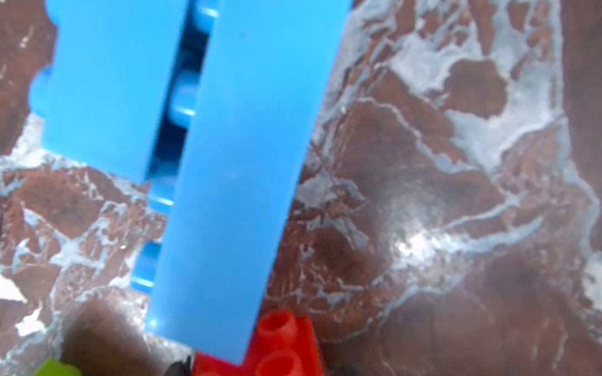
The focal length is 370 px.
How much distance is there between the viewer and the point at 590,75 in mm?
89

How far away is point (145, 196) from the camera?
0.093 meters

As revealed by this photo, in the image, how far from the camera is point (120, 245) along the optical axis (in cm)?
9.6

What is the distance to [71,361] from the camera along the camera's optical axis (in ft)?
0.339

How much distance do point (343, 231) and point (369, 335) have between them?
2.8 cm

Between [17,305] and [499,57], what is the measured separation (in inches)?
5.43

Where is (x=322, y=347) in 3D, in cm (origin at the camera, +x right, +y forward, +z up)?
(0.5, 10.3, -4.0)

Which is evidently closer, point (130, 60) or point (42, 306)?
point (130, 60)

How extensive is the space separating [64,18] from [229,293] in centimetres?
5.1

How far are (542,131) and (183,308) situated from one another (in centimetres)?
8.6

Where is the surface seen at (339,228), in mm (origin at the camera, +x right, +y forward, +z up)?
(9, 96, -9)

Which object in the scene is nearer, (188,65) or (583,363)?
(188,65)

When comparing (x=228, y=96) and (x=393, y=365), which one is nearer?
(x=228, y=96)

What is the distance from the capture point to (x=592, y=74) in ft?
0.292

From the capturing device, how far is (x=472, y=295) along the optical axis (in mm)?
101

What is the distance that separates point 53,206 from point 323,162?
0.236 ft

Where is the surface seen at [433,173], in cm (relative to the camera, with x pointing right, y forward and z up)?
(3.1, 9.3, 0.3)

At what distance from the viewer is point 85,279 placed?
98 mm

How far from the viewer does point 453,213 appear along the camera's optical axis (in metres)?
0.096

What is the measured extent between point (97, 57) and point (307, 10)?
0.111 ft

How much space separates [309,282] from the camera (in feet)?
0.325
